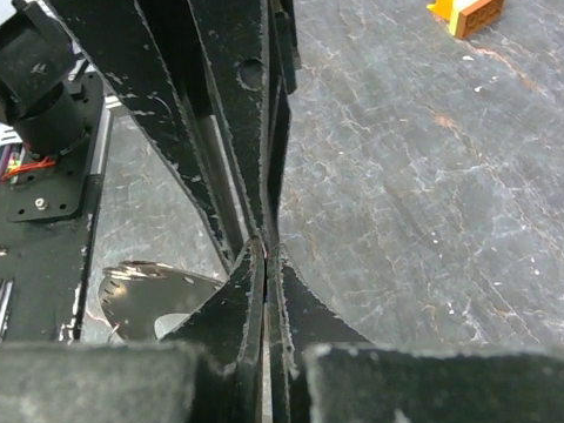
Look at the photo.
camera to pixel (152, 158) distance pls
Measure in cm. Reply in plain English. About 49.7 centimetres.
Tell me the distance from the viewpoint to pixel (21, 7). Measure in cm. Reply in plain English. About 39.7 centimetres from the camera.
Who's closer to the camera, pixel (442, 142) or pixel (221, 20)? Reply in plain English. It looks like pixel (221, 20) is nearer.
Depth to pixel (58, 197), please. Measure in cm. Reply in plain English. 46.8 centimetres.
